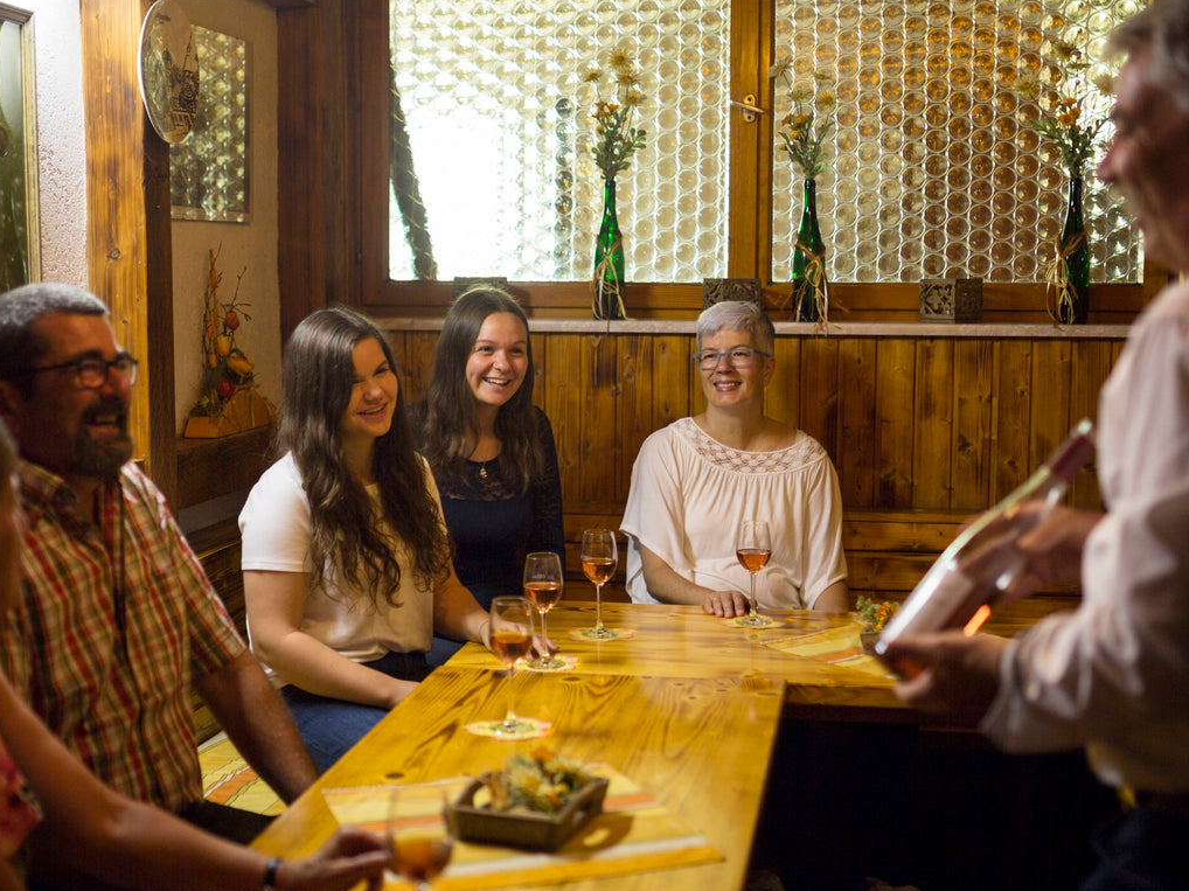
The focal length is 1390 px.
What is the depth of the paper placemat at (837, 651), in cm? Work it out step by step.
Opposite edges: (765, 643), (893, 677)
True span ≈ 26.6 cm
Apparent span = √((893 − 765)² + (677 − 643)²) = 132 px
Distance = focal length × true span ÷ apparent span = 1390 × 26.6 ÷ 132 = 280.1 cm
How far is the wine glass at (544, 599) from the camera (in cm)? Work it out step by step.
Opposite edges: (543, 551), (543, 662)
True span ≈ 20.2 cm
Apparent span = 662 − 551 = 111 px
Distance = focal length × true span ÷ apparent span = 1390 × 20.2 ÷ 111 = 253.0 cm
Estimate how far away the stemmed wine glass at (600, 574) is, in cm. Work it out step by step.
Opposite edges: (598, 528), (598, 640)
True span ≈ 22.2 cm
Apparent span = 640 − 528 = 112 px
Distance = focal length × true span ÷ apparent span = 1390 × 22.2 ÷ 112 = 275.5 cm
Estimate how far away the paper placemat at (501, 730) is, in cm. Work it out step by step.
Opposite edges: (464, 726), (551, 726)
True span ≈ 13.4 cm
Apparent span = 551 − 464 = 87 px
Distance = focal length × true span ÷ apparent span = 1390 × 13.4 ÷ 87 = 214.1 cm
